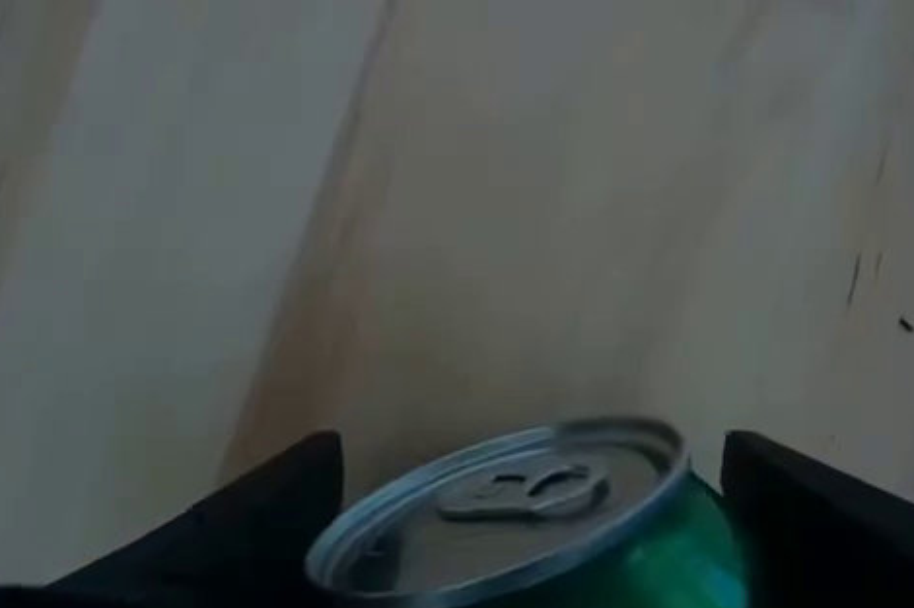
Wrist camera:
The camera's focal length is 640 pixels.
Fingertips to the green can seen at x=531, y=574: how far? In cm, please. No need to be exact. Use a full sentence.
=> The Euclidean distance from the gripper fingertips to the green can seen at x=531, y=574 is 3 centimetres.
